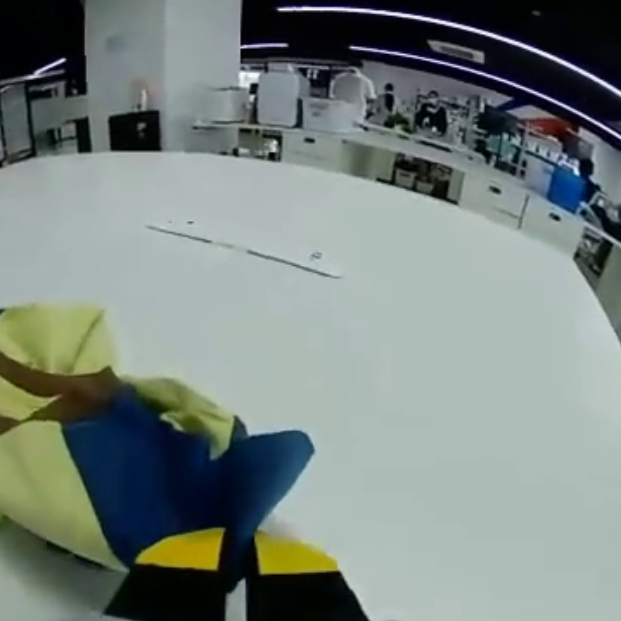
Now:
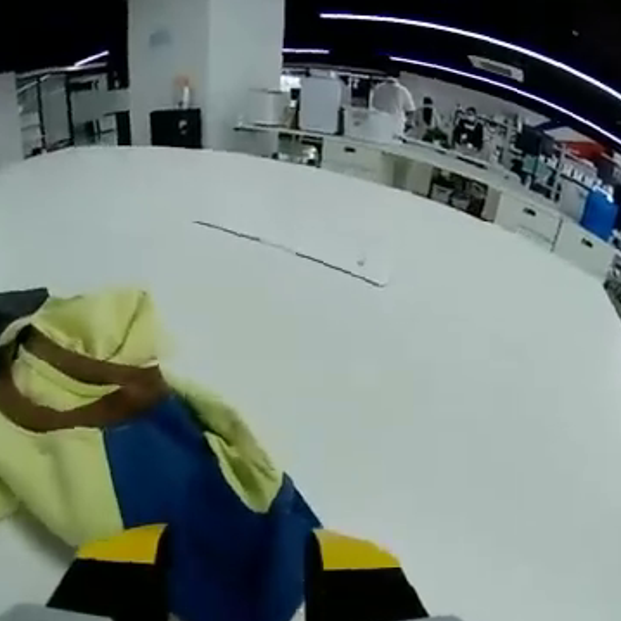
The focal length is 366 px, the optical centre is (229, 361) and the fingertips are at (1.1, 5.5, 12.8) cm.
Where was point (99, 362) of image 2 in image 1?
[54, 375]
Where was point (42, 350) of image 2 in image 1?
out of view
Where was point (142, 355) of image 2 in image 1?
[96, 366]
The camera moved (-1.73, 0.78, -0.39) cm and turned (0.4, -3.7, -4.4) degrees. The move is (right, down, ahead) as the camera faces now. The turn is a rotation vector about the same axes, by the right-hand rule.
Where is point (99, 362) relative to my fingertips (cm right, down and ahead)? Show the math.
Same point in image 1: (54, 375)
Lens distortion: too large to triangulate
Depth ≈ 21.9 cm
Right of the camera ≈ -8.2 cm
Down from the camera ≈ 0.0 cm
From the fingertips = (right, down, depth) − fingertips = (-8.2, 0.0, 21.9) − (1.1, 5.5, 12.8) = (-9.3, -5.5, 9.1) cm
If I closed now, would that point be between the fingertips? no
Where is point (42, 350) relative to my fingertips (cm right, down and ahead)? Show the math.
Same point in image 1: out of view, so can't triangulate
Depth ≈ 22.7 cm
Right of the camera ≈ -12.8 cm
Down from the camera ≈ -0.8 cm
From the fingertips = (right, down, depth) − fingertips = (-12.8, -0.8, 22.7) − (1.1, 5.5, 12.8) = (-13.9, -6.3, 9.9) cm
If I closed now, would that point be between the fingertips? no
